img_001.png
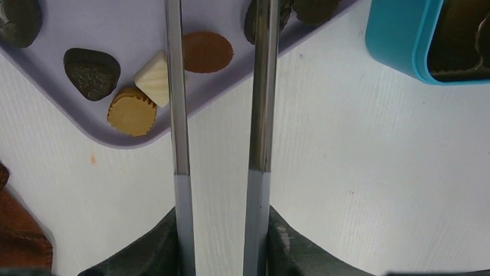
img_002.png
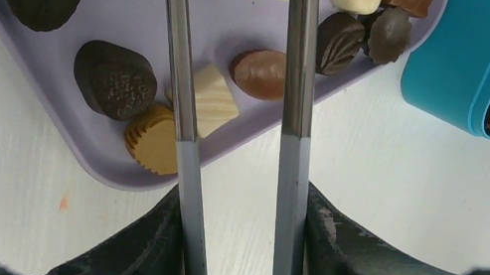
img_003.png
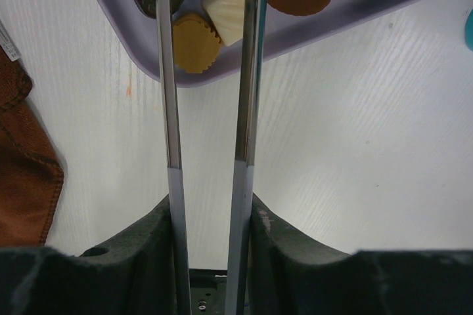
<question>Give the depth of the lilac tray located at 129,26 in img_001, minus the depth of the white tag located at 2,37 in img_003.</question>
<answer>3.9 cm.</answer>
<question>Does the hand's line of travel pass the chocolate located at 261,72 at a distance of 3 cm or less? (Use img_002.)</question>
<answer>Yes.</answer>
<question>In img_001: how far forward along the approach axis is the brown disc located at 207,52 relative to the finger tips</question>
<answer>About 9.4 cm.</answer>
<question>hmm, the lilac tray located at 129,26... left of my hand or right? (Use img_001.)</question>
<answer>Left.</answer>
